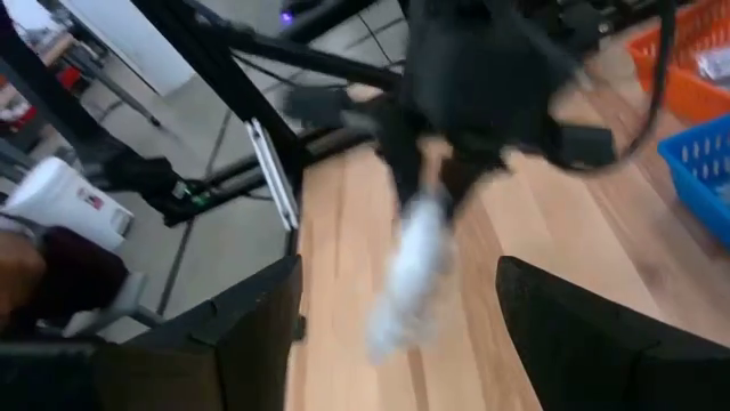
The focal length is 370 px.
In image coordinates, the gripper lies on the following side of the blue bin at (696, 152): left.
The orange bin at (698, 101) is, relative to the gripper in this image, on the right.
